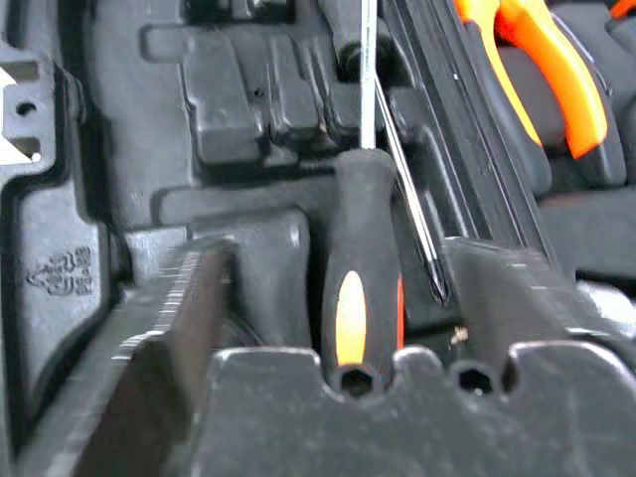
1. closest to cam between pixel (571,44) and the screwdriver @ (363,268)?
The screwdriver @ (363,268)
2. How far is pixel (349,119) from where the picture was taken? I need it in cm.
13.6cm
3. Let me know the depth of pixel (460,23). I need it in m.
0.156m
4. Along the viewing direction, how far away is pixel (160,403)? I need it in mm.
67mm
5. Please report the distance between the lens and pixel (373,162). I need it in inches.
4.9in
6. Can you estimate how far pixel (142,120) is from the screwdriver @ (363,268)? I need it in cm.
9.4cm
